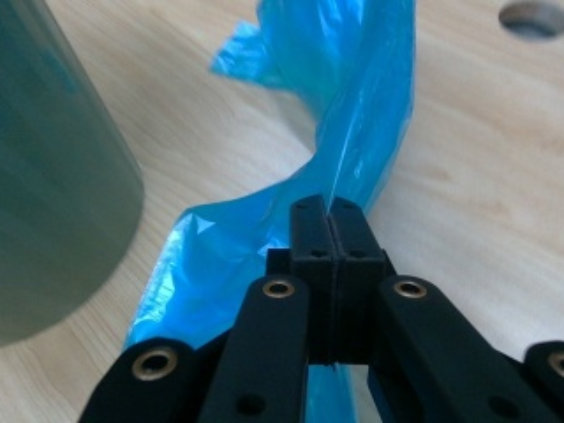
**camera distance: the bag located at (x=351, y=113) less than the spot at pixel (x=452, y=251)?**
Yes

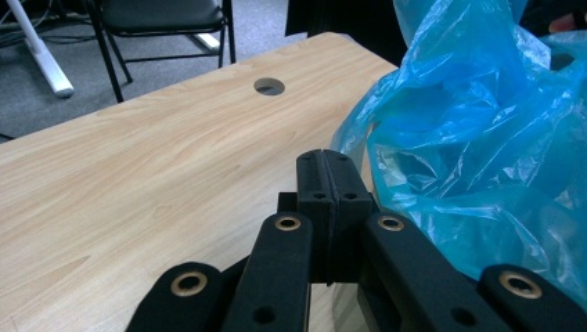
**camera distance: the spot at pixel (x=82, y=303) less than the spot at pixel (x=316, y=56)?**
Yes

